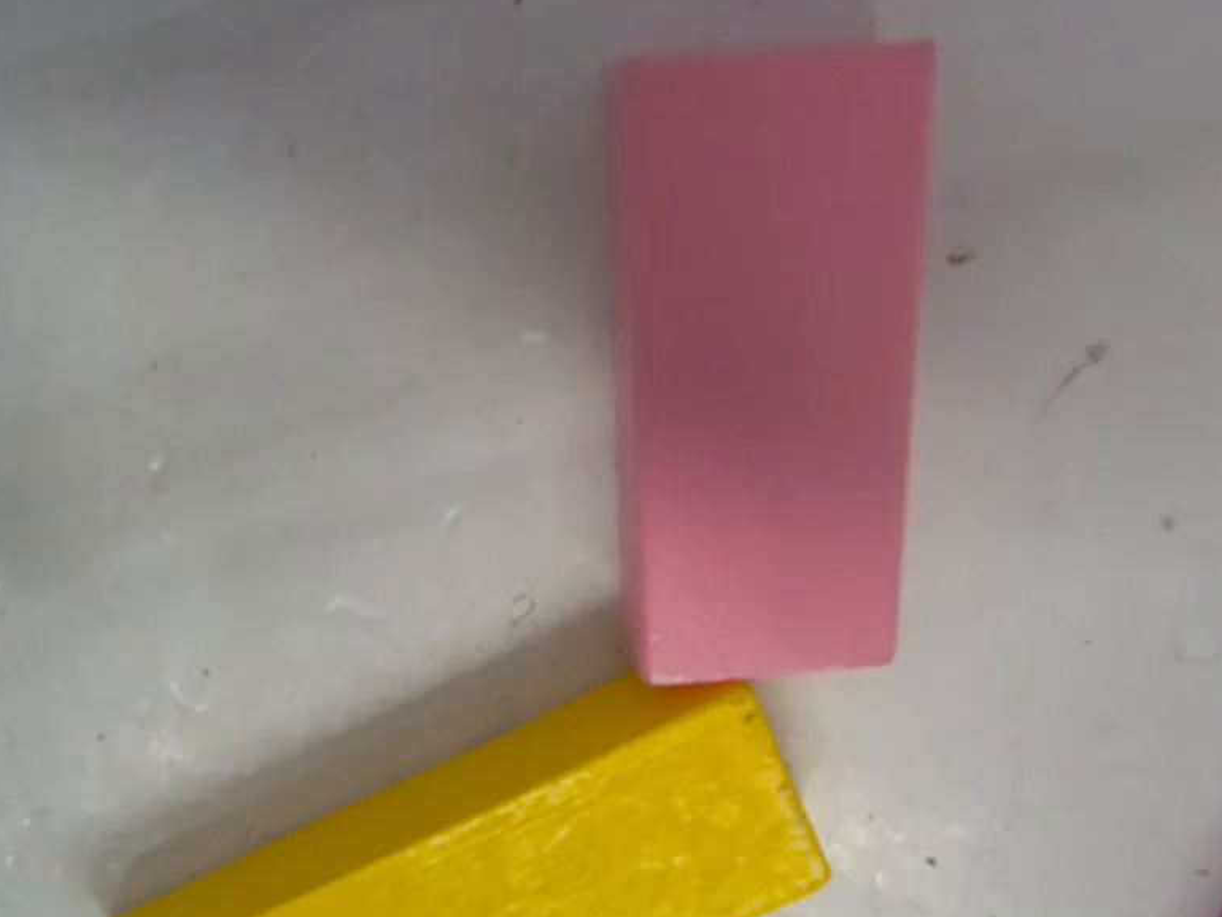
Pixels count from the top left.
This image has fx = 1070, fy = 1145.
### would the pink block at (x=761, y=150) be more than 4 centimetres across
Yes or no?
No

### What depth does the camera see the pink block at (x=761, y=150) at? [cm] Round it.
I'd estimate 10 centimetres.

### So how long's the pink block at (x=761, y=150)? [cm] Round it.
Looks like 6 centimetres.

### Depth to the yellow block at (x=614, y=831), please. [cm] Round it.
I'd estimate 13 centimetres.

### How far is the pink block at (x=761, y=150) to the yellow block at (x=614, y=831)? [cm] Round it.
7 centimetres

